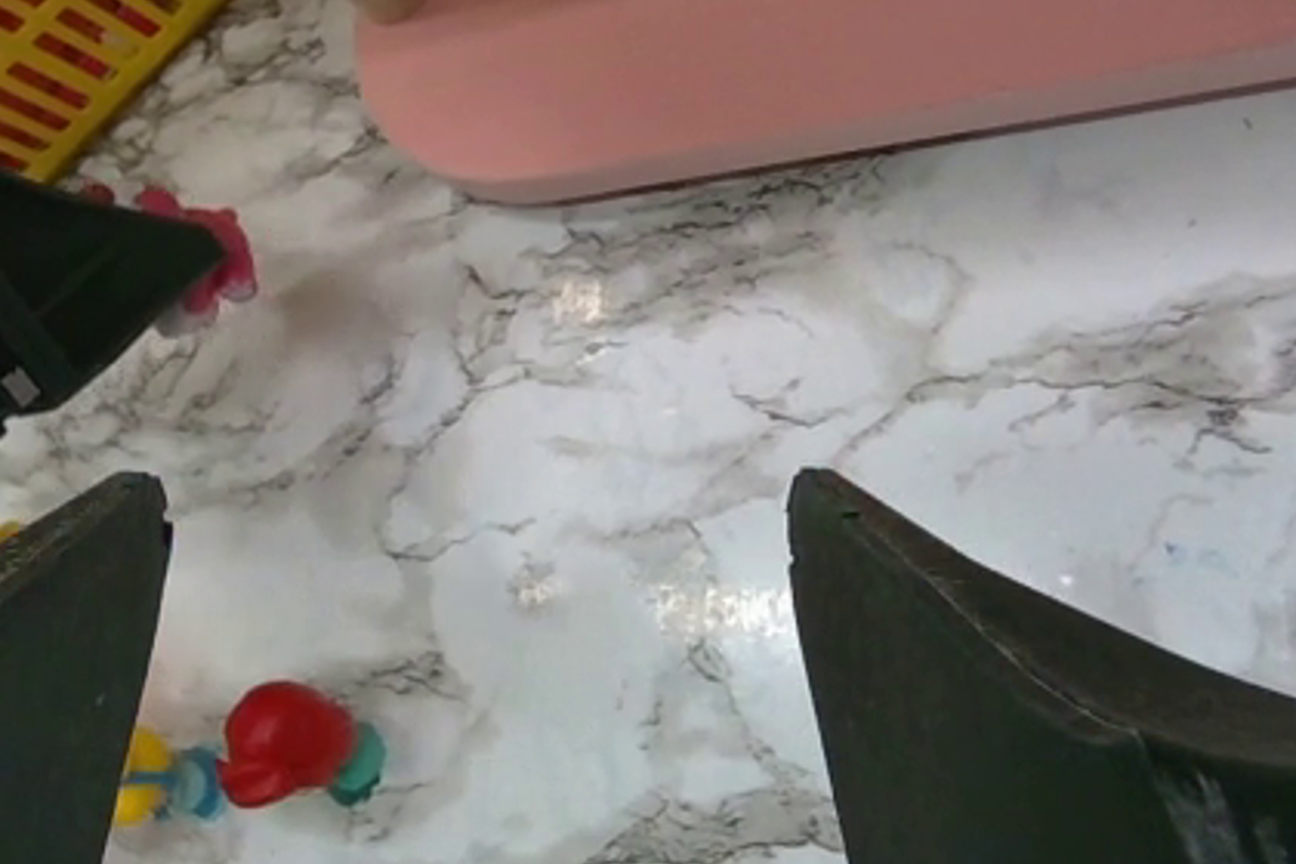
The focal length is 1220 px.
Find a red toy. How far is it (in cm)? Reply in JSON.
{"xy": [297, 742], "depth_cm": 33.3}
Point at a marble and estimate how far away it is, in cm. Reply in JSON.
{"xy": [1167, 362], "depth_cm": 28.4}
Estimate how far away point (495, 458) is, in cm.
38.0
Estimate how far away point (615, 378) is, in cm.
36.6
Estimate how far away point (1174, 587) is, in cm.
26.7
